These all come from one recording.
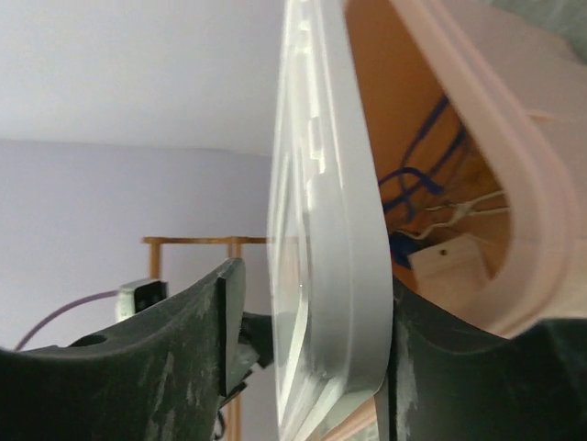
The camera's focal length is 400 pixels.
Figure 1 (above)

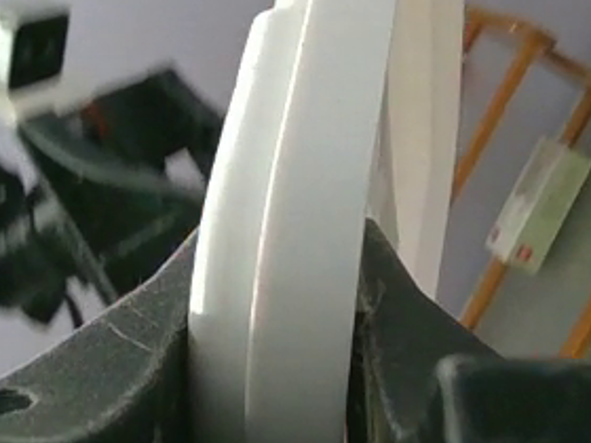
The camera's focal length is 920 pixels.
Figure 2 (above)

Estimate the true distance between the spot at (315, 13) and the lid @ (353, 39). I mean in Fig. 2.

0.6 centimeters.

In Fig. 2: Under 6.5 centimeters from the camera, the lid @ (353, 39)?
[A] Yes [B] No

B

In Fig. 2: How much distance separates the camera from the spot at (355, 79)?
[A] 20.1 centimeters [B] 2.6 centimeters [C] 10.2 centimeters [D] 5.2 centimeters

C

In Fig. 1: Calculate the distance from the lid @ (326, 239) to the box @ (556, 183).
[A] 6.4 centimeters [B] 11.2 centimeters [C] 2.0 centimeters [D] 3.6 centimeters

A

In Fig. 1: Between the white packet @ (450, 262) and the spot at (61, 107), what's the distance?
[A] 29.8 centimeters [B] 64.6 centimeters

B

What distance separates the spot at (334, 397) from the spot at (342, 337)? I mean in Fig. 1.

2.4 centimeters.

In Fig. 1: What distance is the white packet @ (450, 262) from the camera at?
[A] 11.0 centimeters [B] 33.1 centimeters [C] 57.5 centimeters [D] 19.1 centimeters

B

